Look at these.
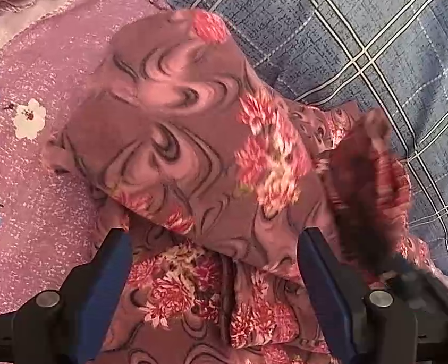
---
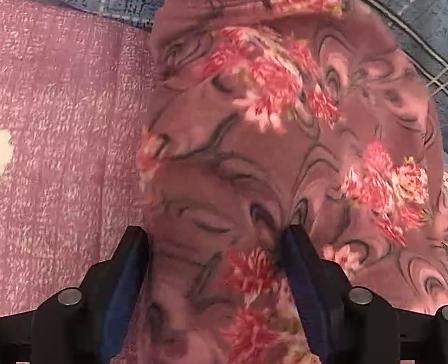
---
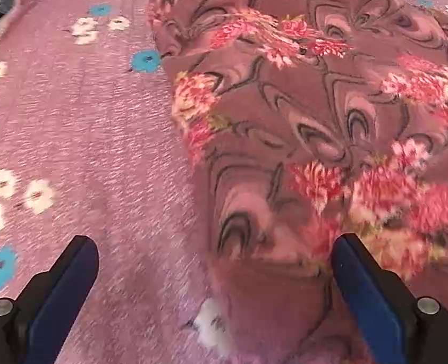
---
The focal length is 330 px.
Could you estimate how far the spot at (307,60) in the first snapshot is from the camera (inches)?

~10.9 inches.

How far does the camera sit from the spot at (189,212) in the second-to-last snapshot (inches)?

~4.0 inches.

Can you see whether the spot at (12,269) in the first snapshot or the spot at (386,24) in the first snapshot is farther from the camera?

The spot at (386,24) in the first snapshot.

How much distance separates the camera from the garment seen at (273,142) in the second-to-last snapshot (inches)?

~4.3 inches.

